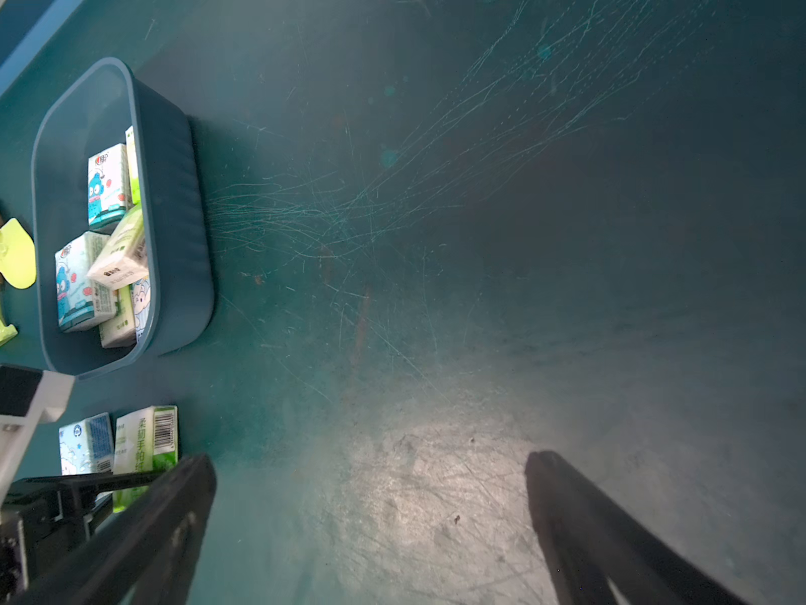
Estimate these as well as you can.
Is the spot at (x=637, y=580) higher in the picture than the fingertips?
no
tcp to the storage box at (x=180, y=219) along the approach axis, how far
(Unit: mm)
~216 mm
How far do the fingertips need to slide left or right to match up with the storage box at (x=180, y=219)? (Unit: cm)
15.5 cm left
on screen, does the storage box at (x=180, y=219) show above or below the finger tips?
above
